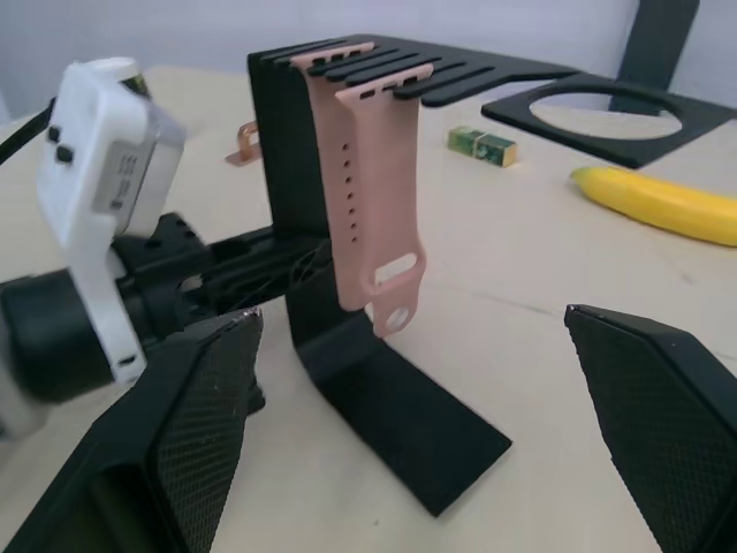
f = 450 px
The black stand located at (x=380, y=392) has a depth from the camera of 24.7 centimeters.
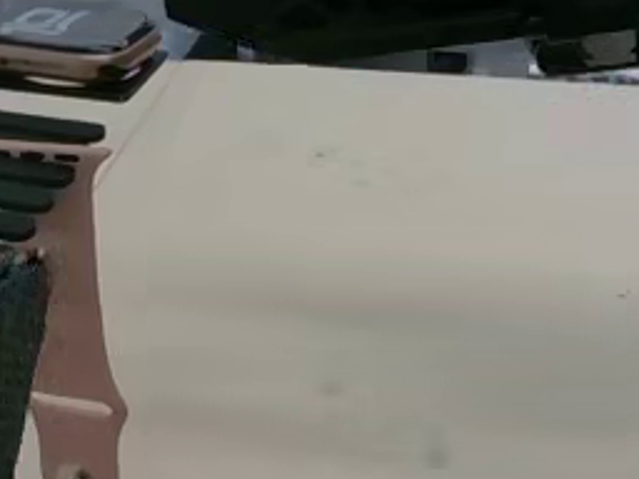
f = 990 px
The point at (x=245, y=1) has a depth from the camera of 18.7 centimeters.
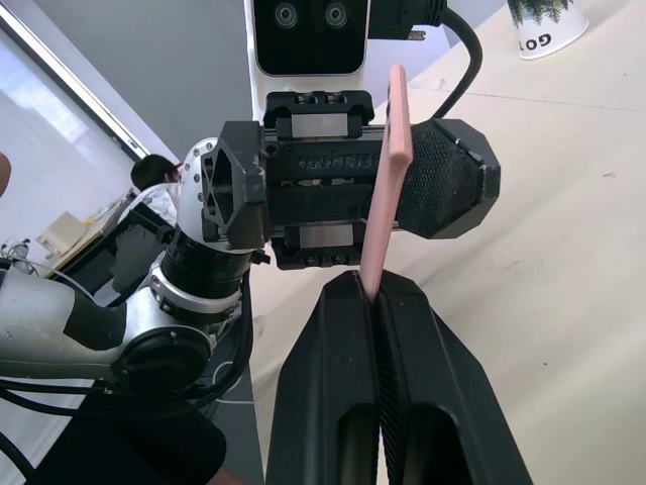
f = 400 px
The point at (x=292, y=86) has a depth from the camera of 15.0 centimeters.
